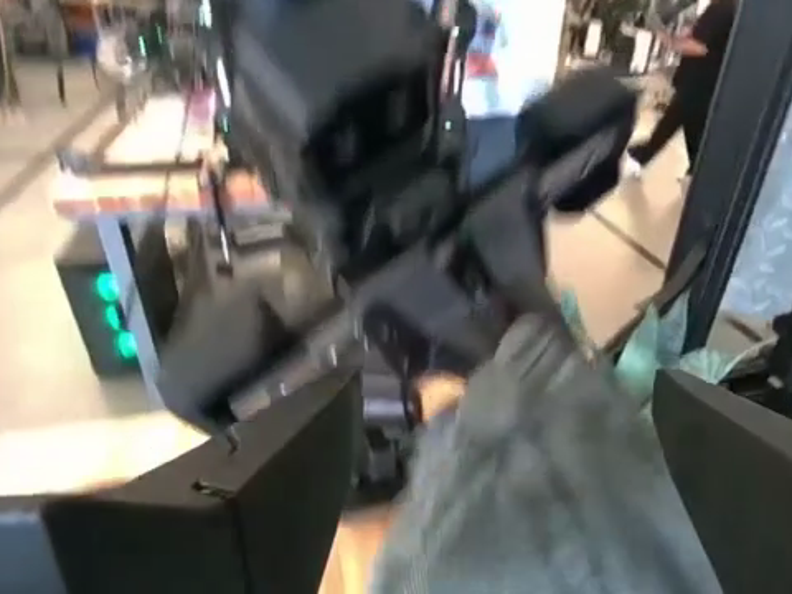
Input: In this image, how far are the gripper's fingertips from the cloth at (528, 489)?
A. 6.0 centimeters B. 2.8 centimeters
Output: B.
